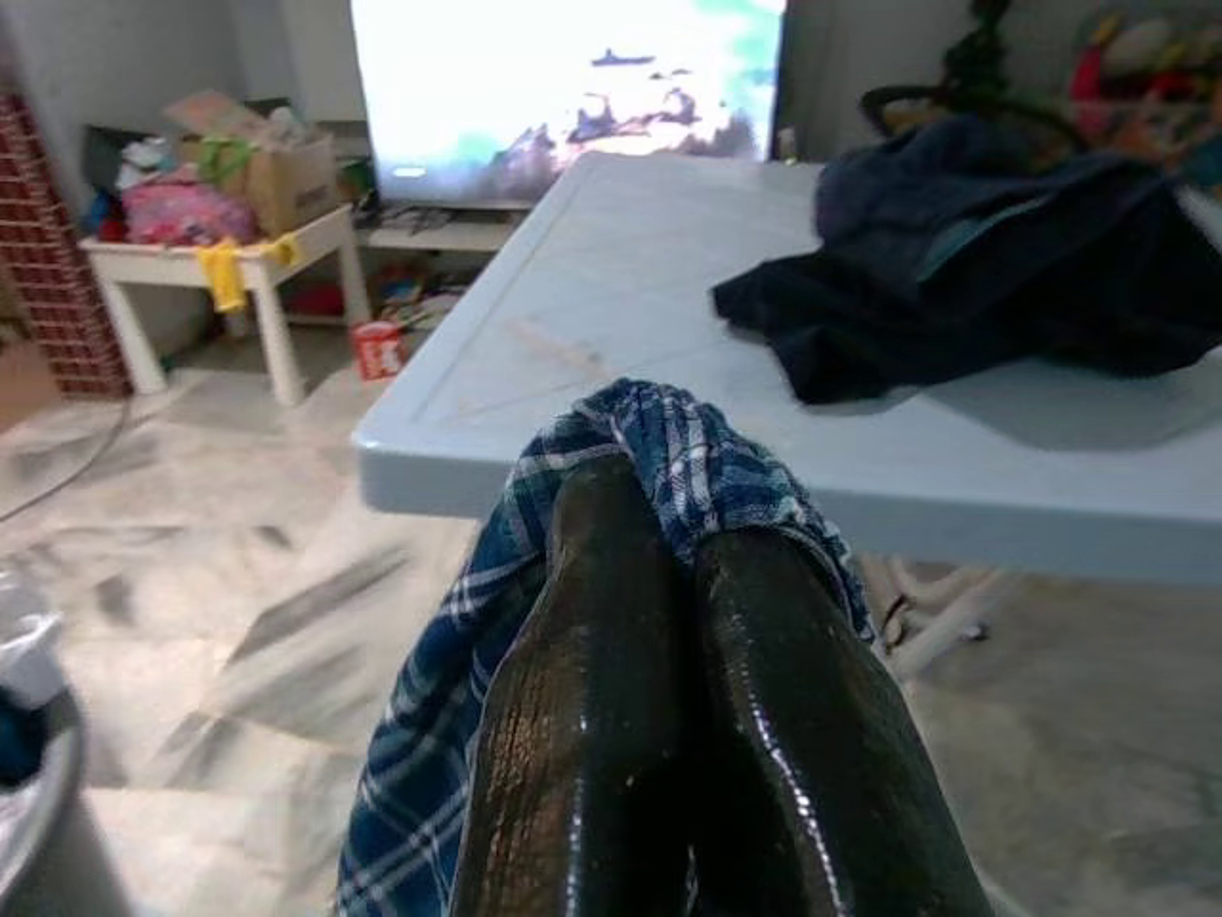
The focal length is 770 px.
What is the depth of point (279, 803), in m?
0.98
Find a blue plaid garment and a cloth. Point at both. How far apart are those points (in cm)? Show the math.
Blue plaid garment: at (711, 482), depth ≈ 7.5 cm
Cloth: at (961, 262), depth ≈ 42.6 cm
Gap in the image plane ≈ 21.2 cm
Depth gap = 42.6 - 7.5 = 35.1 cm
Straight-line distance = √(gap in the image plane² + depth gap²) = √(21.2² + 35.1²) = 41.0 cm
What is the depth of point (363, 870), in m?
0.13
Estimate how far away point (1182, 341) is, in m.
0.46
